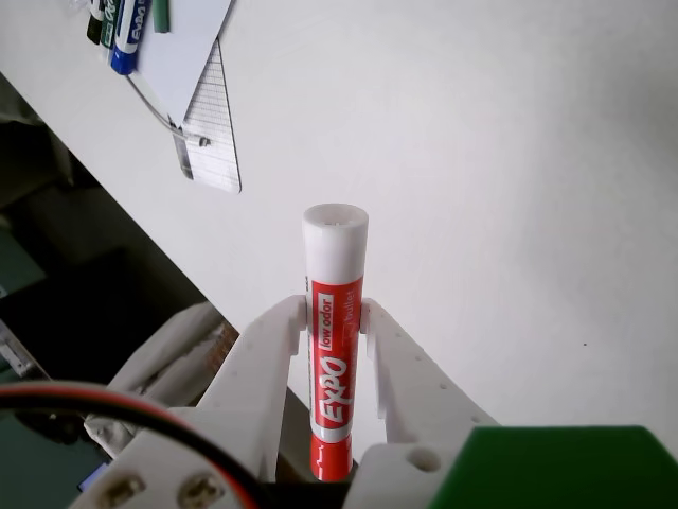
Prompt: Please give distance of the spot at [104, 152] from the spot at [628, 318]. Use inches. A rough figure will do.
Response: 18 in

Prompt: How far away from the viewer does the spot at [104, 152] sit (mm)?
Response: 390 mm

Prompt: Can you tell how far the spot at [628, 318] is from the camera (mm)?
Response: 198 mm

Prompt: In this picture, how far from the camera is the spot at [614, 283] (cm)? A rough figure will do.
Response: 19 cm

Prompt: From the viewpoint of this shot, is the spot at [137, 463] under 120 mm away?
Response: yes

